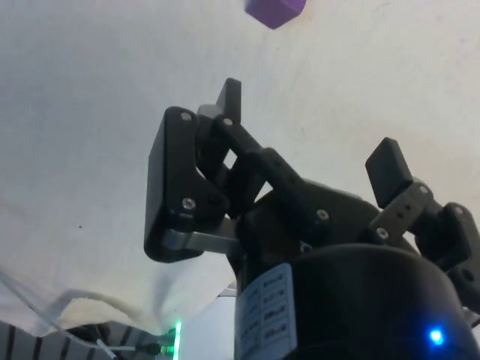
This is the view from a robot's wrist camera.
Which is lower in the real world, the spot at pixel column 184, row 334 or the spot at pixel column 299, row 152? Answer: It's the spot at pixel column 299, row 152.
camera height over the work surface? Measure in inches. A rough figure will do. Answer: It's 14 inches up.
